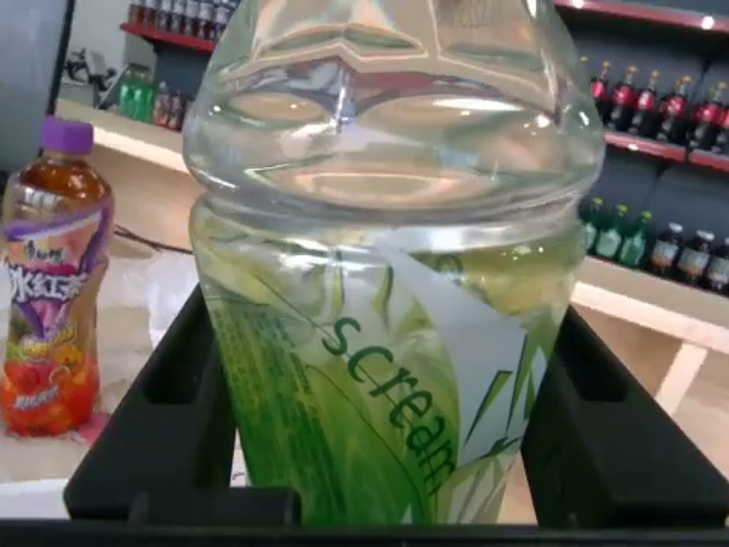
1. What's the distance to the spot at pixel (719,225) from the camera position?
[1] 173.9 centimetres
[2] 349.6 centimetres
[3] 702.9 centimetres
1
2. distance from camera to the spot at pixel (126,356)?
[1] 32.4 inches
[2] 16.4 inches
2
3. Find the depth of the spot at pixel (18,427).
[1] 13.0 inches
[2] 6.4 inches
1
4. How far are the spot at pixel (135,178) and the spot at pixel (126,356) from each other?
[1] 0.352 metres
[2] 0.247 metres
1
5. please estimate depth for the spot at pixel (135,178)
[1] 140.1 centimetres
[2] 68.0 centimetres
2
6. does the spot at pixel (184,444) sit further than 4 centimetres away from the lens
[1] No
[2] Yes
2
